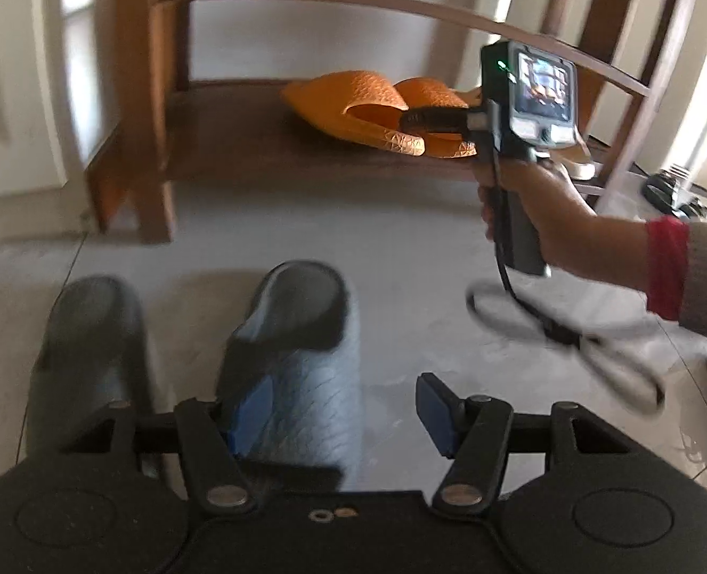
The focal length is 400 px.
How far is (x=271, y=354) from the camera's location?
0.259 metres

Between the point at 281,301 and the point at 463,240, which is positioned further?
the point at 463,240

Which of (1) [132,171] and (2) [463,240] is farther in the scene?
(2) [463,240]

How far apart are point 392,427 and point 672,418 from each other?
0.365 m

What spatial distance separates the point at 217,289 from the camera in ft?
1.247

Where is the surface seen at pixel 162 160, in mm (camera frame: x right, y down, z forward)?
(-190, -127, 351)

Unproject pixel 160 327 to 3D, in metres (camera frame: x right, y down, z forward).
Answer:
(-0.178, 0.037, 0.336)

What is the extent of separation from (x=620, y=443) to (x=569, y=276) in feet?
1.626

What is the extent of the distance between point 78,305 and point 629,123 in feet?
2.368

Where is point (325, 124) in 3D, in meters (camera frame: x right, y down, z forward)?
(-0.029, -0.169, 0.391)

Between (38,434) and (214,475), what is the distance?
22.8 centimetres

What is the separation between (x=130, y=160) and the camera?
1.085ft

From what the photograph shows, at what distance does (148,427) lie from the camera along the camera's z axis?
0.083 m

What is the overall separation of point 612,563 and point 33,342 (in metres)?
0.431

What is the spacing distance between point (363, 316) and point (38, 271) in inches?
14.66

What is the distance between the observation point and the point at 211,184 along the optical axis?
0.499m

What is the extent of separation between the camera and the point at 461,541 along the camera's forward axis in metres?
0.050

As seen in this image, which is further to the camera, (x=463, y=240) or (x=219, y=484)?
(x=463, y=240)

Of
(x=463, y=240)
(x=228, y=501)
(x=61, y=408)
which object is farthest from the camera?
(x=463, y=240)

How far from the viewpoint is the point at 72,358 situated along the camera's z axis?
256mm

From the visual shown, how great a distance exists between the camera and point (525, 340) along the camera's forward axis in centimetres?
40.1

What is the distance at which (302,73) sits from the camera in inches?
25.44

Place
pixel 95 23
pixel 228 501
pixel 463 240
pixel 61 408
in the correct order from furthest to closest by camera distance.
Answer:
pixel 463 240 > pixel 95 23 > pixel 61 408 > pixel 228 501
